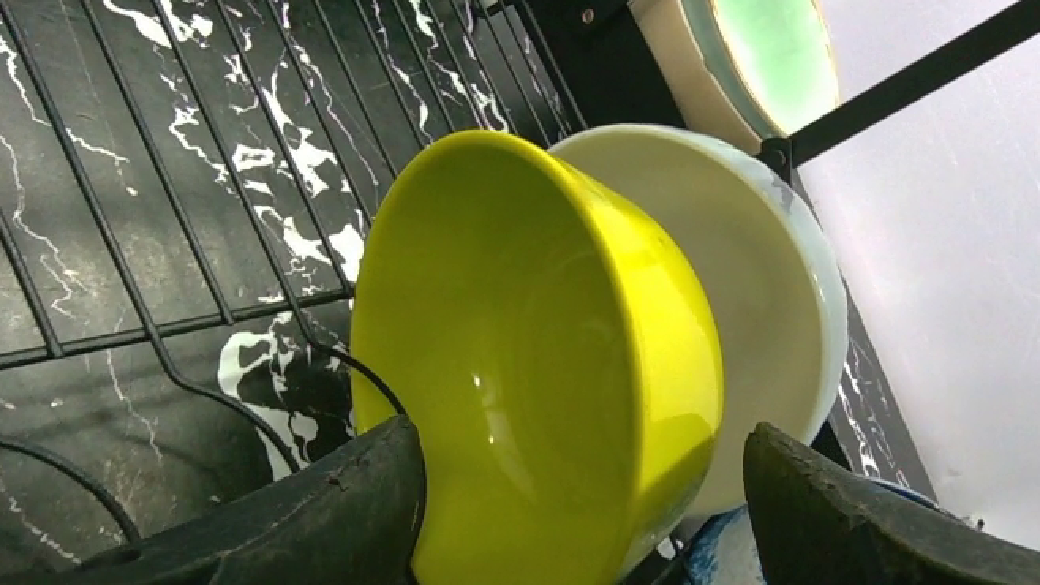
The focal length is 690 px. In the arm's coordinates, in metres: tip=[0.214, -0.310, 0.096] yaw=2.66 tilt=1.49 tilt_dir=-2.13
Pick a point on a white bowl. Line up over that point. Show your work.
White bowl: at (740, 225)
Going straight down, the gripper lands at: (580, 435)
Gap right in the image ≈ 0.020 m
Gap up in the image ≈ 0.053 m
Image right, in the arm's axes = (cos(yaw), sin(yaw)) = (cos(2.66), sin(2.66)) = (-0.886, 0.463)
Image up, in the arm's axes = (-sin(yaw), cos(yaw)) = (-0.463, -0.886)
Move = gap right × image right + gap up × image up = 0.020 × (-0.886, 0.463) + 0.053 × (-0.463, -0.886) = (-0.042, -0.038) m
Goal = tip + move = (0.214, -0.310) + (-0.042, -0.038) = (0.172, -0.348) m
Length of the move = √((-0.042)² + (-0.038)²) = 0.057 m
Lined up before moving (within 0.02 m)? 0.057 ≥ 0.02, so no
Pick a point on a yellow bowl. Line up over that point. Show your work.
Yellow bowl: at (536, 324)
Going straight down, the gripper lands at: (580, 435)
Gap right in the image ≈ 0.007 m (measured parallel to the ground, though from here the point appears left of the landing spot)
Gap up in the image ≈ 0.047 m
Image right, in the arm's axes = (cos(yaw), sin(yaw)) = (cos(2.66), sin(2.66)) = (-0.886, 0.463)
Image up, in the arm's axes = (-sin(yaw), cos(yaw)) = (-0.463, -0.886)
Move = gap right × image right + gap up × image up = 0.007 × (-0.886, 0.463) + 0.047 × (-0.463, -0.886) = (-0.028, -0.038) m
Goal = tip + move = (0.214, -0.310) + (-0.028, -0.038) = (0.186, -0.348) m
Length of the move = √((-0.028)² + (-0.038)²) = 0.047 m
Lined up before moving (within 0.02 m)? 0.047 ≥ 0.02, so no
